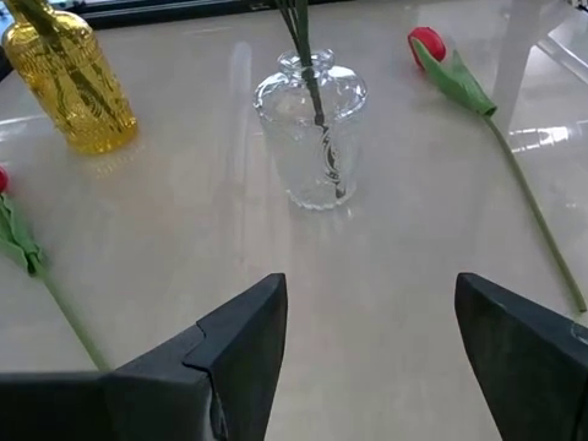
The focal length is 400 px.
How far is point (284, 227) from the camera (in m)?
0.279
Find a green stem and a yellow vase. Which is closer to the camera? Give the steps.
Green stem: pixel (564, 267), depth ≈ 23.9 cm
Yellow vase: pixel (49, 41), depth ≈ 29.4 cm
Compare the depths: 23.9 < 29.4
Closer to the camera: green stem
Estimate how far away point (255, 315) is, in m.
0.080
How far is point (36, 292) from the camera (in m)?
0.253
